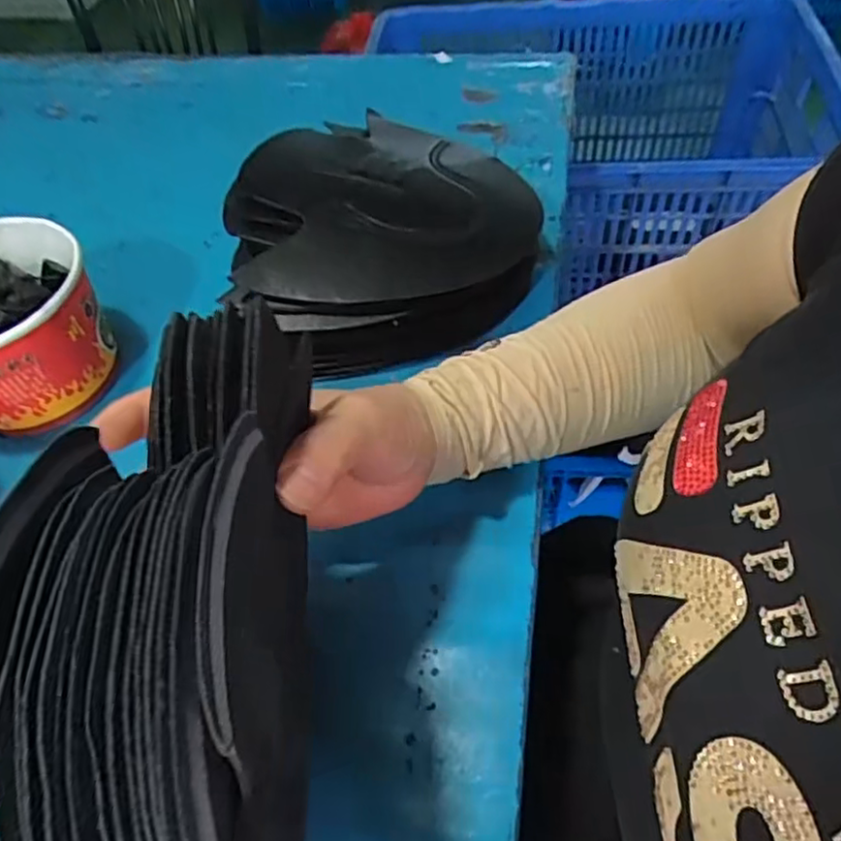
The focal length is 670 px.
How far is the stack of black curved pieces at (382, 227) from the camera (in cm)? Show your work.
Edge pixels: (222, 223), (543, 223)
Physical size: about 21.7 cm
Apparent size = 543 - 222 = 321 px
Distance from the camera = focal length * physical size / apparent size = 670 * 21.7 / 321 = 45.3 cm
